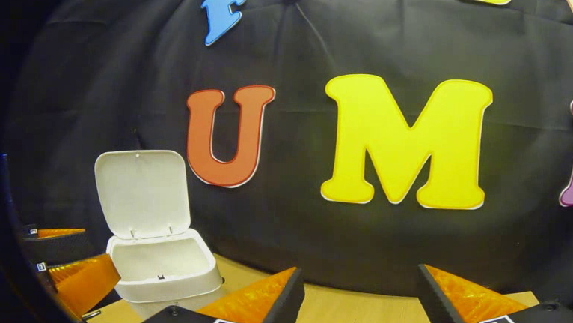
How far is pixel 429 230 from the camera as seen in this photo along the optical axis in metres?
0.478

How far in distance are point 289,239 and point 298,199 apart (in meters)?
0.146

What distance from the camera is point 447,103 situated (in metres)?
0.432

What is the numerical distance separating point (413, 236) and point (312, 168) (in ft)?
1.058

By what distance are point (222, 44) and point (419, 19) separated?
0.611 m

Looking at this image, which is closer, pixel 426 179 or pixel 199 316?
pixel 199 316

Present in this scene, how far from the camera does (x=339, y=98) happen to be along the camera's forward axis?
0.544 meters

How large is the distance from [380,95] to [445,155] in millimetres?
222

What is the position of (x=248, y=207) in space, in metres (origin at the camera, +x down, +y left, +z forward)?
(0.151, 0.119, 0.699)

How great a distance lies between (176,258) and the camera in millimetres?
476

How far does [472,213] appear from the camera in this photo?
0.421 m

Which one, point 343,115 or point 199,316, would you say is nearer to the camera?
point 199,316

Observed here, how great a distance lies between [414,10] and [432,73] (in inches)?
9.16

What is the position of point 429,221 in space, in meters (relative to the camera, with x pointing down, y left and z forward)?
(0.168, -0.333, 0.476)

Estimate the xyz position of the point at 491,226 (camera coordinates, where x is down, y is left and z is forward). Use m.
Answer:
(0.189, -0.484, 0.398)

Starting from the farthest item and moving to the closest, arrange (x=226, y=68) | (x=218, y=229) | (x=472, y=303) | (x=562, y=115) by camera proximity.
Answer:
(x=218, y=229) → (x=226, y=68) → (x=562, y=115) → (x=472, y=303)

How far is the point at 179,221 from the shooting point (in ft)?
1.628

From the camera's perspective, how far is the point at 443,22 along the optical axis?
42.1 centimetres

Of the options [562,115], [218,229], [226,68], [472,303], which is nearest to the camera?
[472,303]

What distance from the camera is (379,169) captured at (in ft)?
1.698

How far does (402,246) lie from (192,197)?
708mm

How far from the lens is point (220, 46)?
704mm

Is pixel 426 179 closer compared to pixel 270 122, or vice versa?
pixel 426 179
